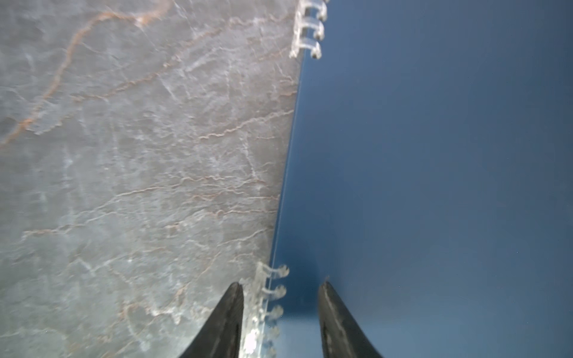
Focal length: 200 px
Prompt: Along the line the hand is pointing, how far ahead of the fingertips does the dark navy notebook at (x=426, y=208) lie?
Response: Close to 2.2cm.

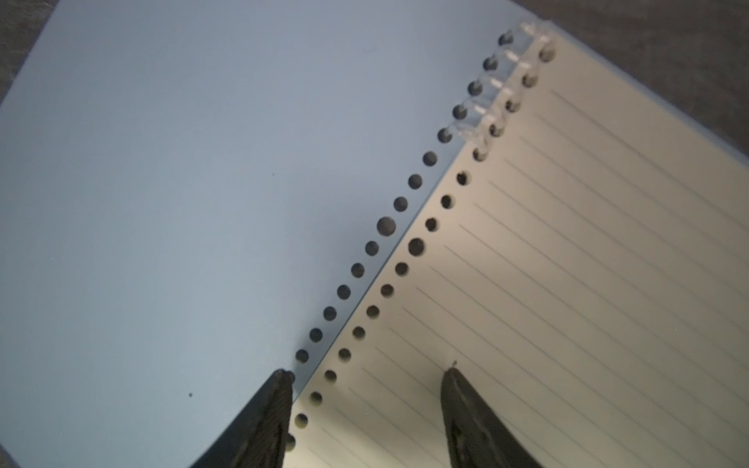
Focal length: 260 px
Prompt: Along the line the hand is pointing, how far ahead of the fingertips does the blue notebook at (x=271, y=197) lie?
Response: Close to 3.7cm.

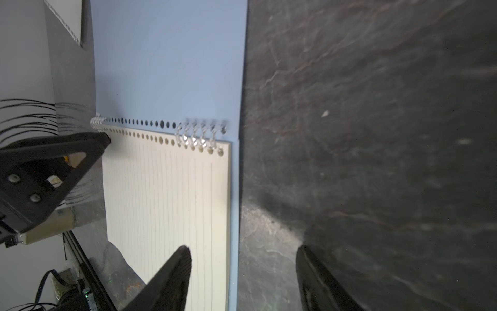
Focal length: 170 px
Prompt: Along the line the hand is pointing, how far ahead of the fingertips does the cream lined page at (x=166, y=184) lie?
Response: Close to 7.2cm.

